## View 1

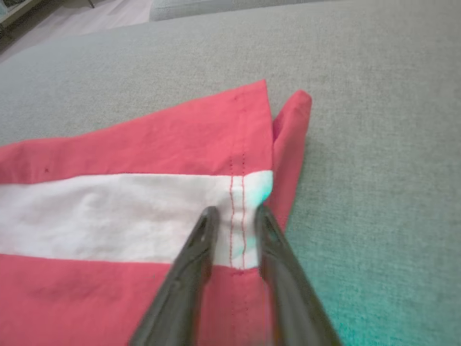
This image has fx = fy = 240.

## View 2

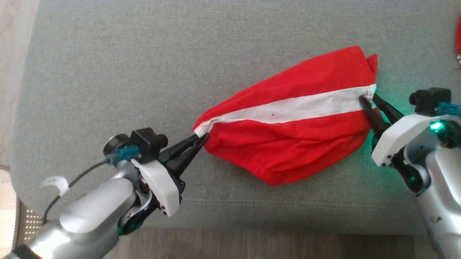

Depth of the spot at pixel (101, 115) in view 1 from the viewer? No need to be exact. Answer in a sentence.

Measured from the camera, the spot at pixel (101, 115) in view 1 is 226 millimeters away.

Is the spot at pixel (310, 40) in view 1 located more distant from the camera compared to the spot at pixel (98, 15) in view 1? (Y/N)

N

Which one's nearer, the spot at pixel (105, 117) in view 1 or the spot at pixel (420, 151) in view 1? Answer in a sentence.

Of the spot at pixel (105, 117) in view 1 and the spot at pixel (420, 151) in view 1, the lower depth value goes to the spot at pixel (420, 151) in view 1.

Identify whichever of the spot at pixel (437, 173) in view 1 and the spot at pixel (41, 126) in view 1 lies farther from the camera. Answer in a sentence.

In terms of distance to the camera, between the spot at pixel (437, 173) in view 1 and the spot at pixel (41, 126) in view 1 the larger belongs to the spot at pixel (41, 126) in view 1.

